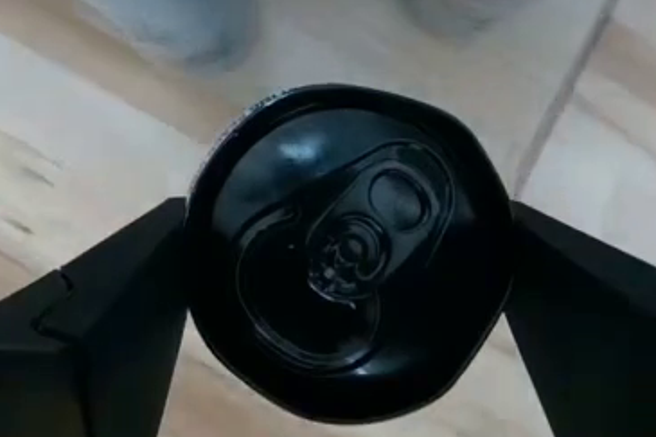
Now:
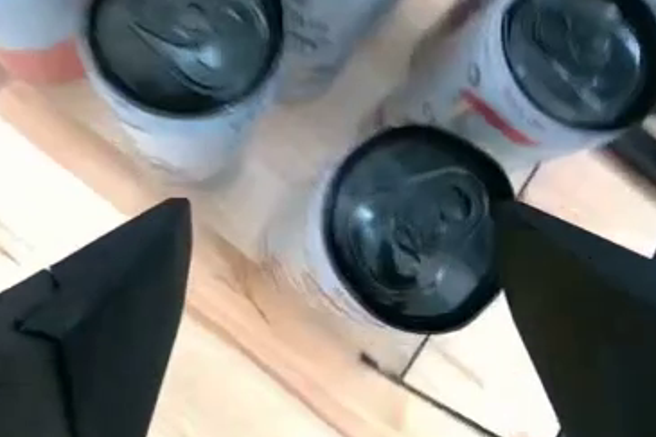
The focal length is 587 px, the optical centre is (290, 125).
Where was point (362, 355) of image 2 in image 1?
hidden
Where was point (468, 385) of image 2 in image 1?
hidden
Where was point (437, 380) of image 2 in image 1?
hidden
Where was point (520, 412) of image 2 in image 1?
hidden
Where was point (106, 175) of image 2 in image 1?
[127, 76]
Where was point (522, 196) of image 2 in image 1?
[608, 15]
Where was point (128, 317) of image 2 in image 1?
on the gripper
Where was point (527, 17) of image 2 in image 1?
out of view
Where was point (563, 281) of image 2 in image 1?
on the gripper
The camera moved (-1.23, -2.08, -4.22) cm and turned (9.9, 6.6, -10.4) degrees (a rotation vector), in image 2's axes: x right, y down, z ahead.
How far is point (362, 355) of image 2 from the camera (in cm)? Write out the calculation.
In image 1: hidden, so can't triangulate
Estimated depth ≈ 34.0 cm
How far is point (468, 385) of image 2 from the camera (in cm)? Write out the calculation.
In image 1: hidden, so can't triangulate
Estimated depth ≈ 34.1 cm
